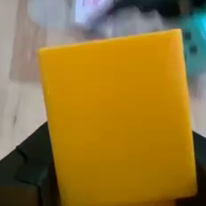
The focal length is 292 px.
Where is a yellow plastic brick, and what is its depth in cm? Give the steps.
Location: (120, 116)
Edge pixels: (51, 148), (191, 130)
Apparent size = sqrt((191 - 51)**2 + (148 - 130)**2) = 141 px
True size ~ 3.3 cm
Depth = focal length * true size / apparent size = 292 * 3.3 / 141 = 6.8 cm
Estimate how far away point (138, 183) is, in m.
0.068
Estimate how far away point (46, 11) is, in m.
0.423
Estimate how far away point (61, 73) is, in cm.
6.6
